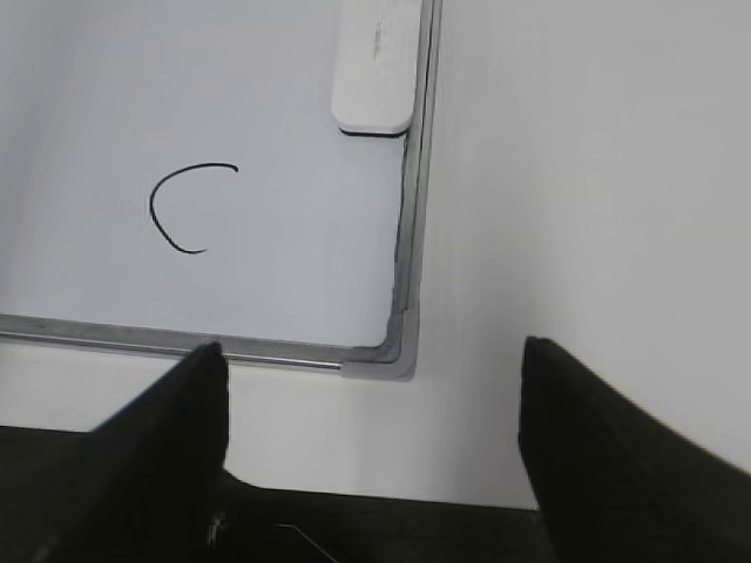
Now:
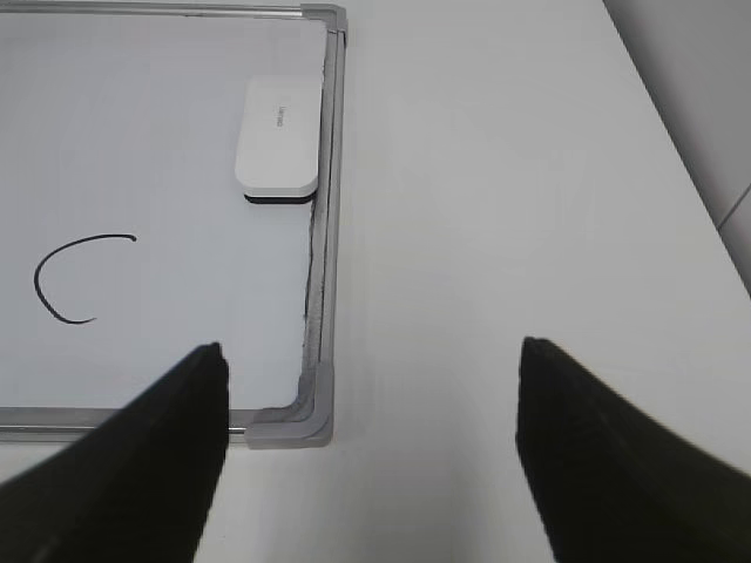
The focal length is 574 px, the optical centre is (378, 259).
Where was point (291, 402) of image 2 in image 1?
[380, 343]
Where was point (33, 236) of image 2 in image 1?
[144, 161]
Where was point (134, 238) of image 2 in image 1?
[236, 168]
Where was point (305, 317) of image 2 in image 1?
[395, 261]
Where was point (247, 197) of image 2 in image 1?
[341, 130]
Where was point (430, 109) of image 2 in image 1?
[535, 21]
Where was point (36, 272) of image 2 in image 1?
[151, 200]
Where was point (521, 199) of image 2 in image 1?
[624, 139]
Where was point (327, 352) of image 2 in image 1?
[414, 298]
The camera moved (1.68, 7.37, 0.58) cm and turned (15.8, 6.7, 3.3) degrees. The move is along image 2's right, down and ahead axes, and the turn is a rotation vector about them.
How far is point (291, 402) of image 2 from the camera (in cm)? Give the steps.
Match in image 1: (380, 343)
Lens distortion: small
With the camera's turn undone = (380, 343) rotated by (-15.8, -6.7, -3.3) degrees = (320, 519)
Disparity in y = 519 − 402 = 117 px
Pixels from centre = 519 − 259 = 260 px
Depth = (focal length × move down − pixels from centre × move ahead) / disparity = (574 × 7.37 − 260 × 0.58) / 117 = (4230.38 − 150.8) / 117 = 4079.58 / 117 = 34.9 cm
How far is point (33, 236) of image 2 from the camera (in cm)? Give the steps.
Match in image 1: (144, 161)
Lens distortion: small
With the camera's turn undone = (144, 161) rotated by (-15.8, -6.7, -3.3) degrees = (62, 336)
Disparity in y = 336 − 236 = 100 px
Pixels from centre = 336 − 259 = 77 px
Depth = (focal length × move down − pixels from centre × move ahead) / disparity = (574 × 7.37 − 77 × 0.58) / 100 = (4230.38 − 44.66) / 100 = 4185.72 / 100 = 41.9 cm
